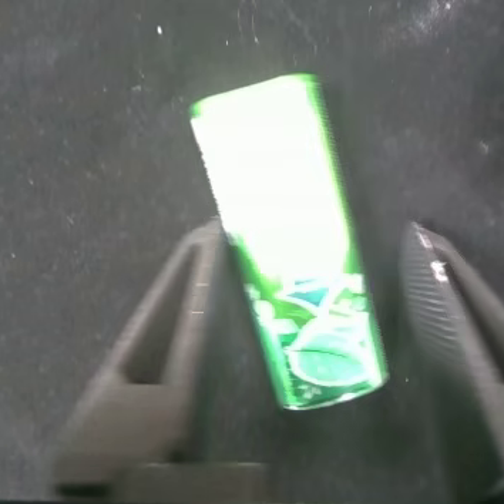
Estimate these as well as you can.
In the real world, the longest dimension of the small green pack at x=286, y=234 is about 0.077 m.
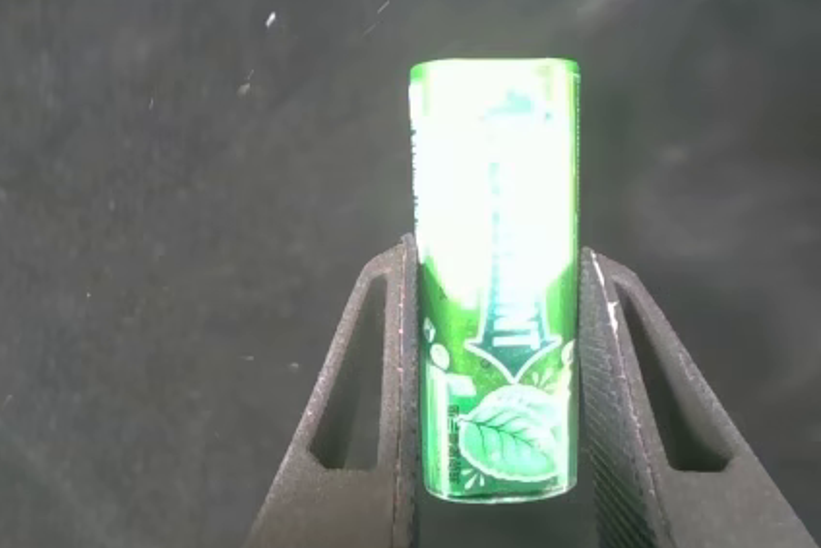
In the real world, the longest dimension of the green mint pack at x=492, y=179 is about 0.076 m.
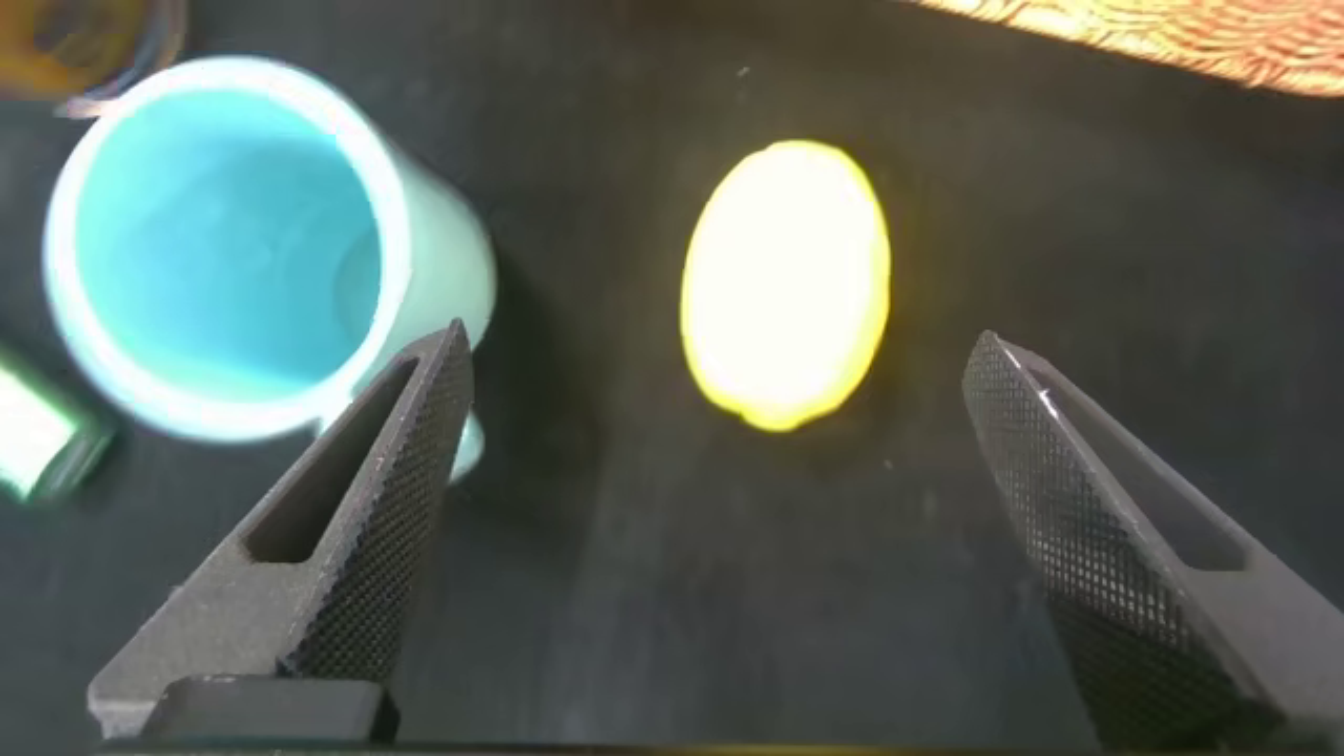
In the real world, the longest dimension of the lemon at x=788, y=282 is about 0.084 m.
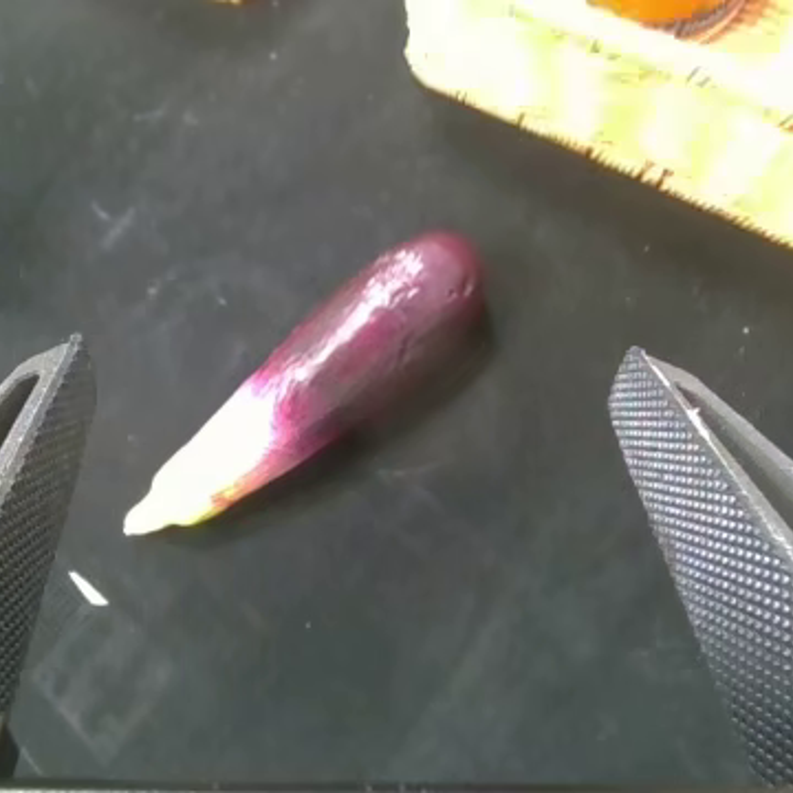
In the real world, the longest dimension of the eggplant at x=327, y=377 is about 0.164 m.
